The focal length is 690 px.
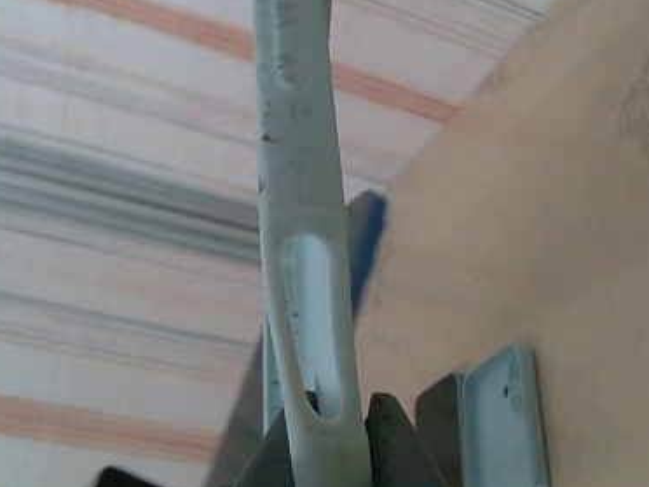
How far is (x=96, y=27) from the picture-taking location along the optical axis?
0.578 metres

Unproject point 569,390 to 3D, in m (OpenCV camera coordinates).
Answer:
(0.136, 0.081, 0.383)

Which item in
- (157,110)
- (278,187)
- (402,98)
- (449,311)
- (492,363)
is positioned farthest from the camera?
(157,110)

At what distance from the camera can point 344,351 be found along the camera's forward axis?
2.99 inches

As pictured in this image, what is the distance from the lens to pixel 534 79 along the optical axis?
0.495m

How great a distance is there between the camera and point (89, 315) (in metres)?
0.754

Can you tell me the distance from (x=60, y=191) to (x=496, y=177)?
503 millimetres

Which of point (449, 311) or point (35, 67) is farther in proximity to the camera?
point (35, 67)

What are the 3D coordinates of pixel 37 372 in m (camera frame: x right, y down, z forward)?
(-0.293, 0.131, 0.715)

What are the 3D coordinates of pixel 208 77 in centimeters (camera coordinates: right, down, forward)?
(-10.6, -15.2, 62.2)

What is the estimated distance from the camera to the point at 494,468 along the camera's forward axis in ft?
1.404

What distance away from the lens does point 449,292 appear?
55.3 centimetres

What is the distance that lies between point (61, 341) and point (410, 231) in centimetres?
38.4

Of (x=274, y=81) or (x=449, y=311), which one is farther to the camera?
(x=449, y=311)

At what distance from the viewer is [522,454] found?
0.404 meters

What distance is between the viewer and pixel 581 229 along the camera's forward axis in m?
0.404

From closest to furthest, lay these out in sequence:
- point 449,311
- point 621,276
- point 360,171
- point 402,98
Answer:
point 621,276 → point 449,311 → point 402,98 → point 360,171

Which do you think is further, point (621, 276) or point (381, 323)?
point (381, 323)

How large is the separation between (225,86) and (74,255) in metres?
0.283

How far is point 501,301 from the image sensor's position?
474 mm

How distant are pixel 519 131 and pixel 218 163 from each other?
358 millimetres

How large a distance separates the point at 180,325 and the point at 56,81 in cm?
29.6
